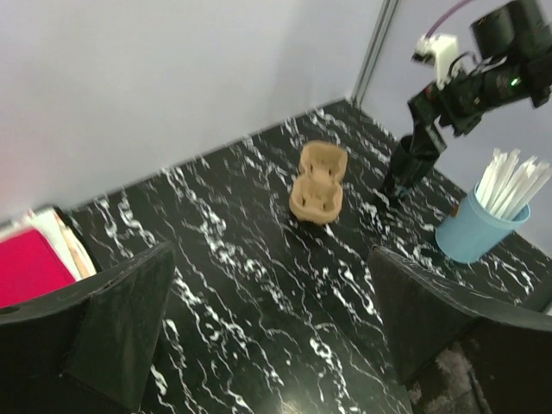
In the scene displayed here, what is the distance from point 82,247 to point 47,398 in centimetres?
63.6

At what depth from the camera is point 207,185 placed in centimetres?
77.8

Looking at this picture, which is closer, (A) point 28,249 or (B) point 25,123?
(B) point 25,123

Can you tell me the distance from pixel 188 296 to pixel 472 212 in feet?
1.845

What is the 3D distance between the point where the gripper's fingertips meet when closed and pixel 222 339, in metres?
0.485

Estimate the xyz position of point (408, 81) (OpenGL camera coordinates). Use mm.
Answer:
(362, 355, -921)

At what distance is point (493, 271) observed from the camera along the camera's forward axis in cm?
72.5

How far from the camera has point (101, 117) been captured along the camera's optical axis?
1.972 ft

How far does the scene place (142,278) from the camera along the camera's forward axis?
0.111m

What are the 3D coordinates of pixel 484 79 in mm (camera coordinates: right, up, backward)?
(288, 182, -463)

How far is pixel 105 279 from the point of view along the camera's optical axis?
0.097m

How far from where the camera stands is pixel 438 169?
90.0cm

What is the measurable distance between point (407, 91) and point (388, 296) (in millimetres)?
944

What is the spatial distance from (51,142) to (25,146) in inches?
1.47

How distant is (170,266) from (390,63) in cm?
97.7

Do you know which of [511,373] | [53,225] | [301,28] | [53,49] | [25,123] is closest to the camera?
[511,373]

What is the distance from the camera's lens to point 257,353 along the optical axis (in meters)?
0.572

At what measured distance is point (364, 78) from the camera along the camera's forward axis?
101.2 centimetres

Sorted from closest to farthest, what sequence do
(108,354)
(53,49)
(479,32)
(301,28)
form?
(108,354) → (479,32) → (53,49) → (301,28)

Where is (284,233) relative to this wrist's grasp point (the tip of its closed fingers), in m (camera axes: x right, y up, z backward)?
(0.017, -0.030, -0.573)

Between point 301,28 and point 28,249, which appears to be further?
point 301,28

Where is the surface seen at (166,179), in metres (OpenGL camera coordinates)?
(-0.254, 0.070, -0.774)

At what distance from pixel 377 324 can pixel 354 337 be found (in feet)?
0.174

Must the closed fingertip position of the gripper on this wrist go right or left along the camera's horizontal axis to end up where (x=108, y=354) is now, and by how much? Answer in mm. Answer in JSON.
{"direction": "left", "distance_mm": 44}

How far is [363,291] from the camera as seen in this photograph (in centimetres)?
66.2

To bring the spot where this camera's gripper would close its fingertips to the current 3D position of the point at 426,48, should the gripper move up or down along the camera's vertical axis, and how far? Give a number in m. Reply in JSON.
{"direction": "up", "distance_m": 0.262}

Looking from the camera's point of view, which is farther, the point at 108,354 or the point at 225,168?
the point at 225,168
